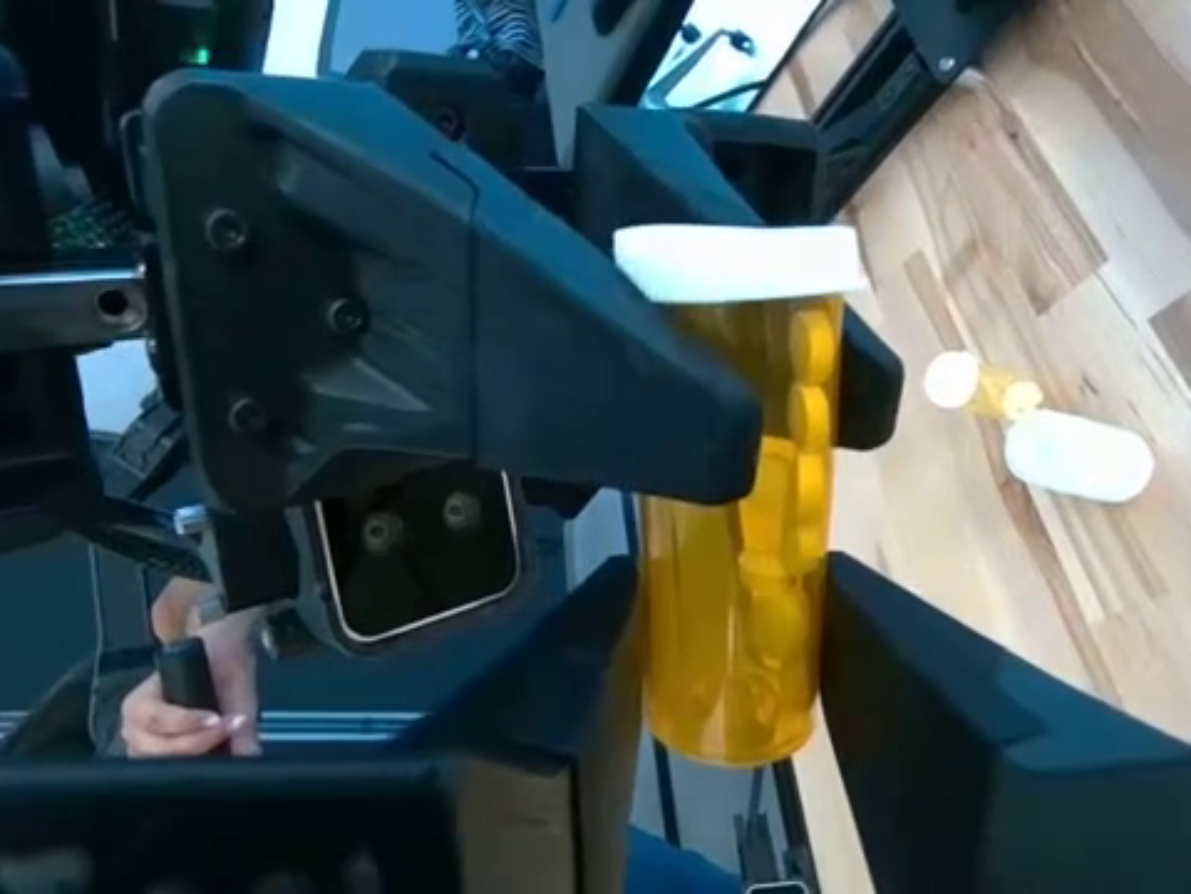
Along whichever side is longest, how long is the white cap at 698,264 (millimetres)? Probably 28 millimeters.
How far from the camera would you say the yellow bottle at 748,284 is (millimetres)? I'd estimate 86 millimeters.
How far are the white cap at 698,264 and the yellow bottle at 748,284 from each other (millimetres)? About 6 millimeters apart.
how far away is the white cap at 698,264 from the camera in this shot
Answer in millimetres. It's 87 millimeters away.
